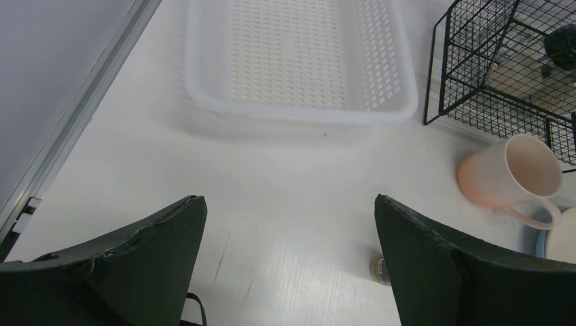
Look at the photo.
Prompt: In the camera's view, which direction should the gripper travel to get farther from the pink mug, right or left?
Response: Left

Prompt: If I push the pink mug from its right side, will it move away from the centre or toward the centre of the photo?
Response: Toward the centre

